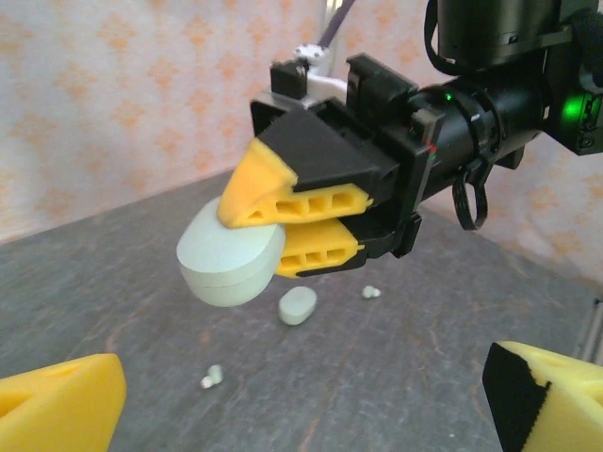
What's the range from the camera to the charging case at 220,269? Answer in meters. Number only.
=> 0.143
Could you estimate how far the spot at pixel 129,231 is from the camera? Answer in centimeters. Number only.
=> 62.7
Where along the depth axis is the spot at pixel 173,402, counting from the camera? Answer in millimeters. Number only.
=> 400
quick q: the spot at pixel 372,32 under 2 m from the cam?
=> Yes
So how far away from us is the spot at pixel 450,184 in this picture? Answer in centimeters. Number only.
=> 20.2
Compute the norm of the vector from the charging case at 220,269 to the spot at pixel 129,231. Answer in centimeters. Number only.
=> 54.7
